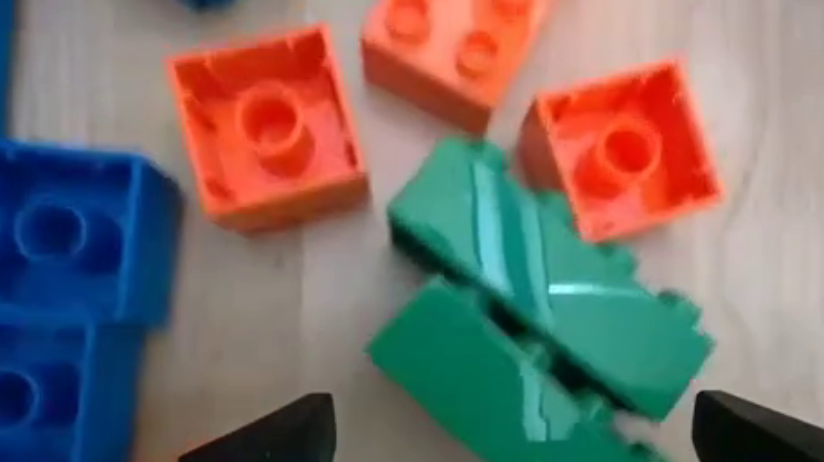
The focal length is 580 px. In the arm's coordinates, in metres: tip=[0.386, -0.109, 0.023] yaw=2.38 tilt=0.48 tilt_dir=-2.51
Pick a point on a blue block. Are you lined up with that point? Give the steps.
Blue block: at (33, 227)
Where the gripper would land: (520, 416)
Error right in the picture: about -0.090 m
Error up in the picture: about 0.034 m
Picture right, in the arm's axes = (cos(yaw), sin(yaw)) = (cos(2.38), sin(2.38)) = (-0.724, 0.690)
Picture up, in the arm's axes = (-sin(yaw), cos(yaw)) = (-0.690, -0.724)
Move = error right * picture right + error up * picture up = -0.090 * (-0.724, 0.690) + 0.034 * (-0.690, -0.724) = (0.042, -0.087) m
Goal = tip + move = (0.386, -0.109) + (0.042, -0.087) = (0.428, -0.196) m
Length of the move = sqrt(0.042^2 + (-0.087)^2) = 0.097 m
Lined up (within 0.02 m)? 0.097 >= 0.02, so no
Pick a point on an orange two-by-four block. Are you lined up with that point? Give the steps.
Orange two-by-four block: at (612, 146)
Where the gripper would land: (520, 416)
Error right in the picture: about 0.021 m
Error up in the picture: about 0.055 m
Picture right, in the arm's axes = (cos(yaw), sin(yaw)) = (cos(2.38), sin(2.38)) = (-0.724, 0.690)
Picture up, in the arm's axes = (-sin(yaw), cos(yaw)) = (-0.690, -0.724)
Move = error right * picture right + error up * picture up = 0.021 * (-0.724, 0.690) + 0.055 * (-0.690, -0.724) = (-0.053, -0.025) m
Goal = tip + move = (0.386, -0.109) + (-0.053, -0.025) = (0.333, -0.134) m
Length of the move = sqrt((-0.053)^2 + (-0.025)^2) = 0.059 m
Lined up (within 0.02 m)? 0.059 >= 0.02, so no
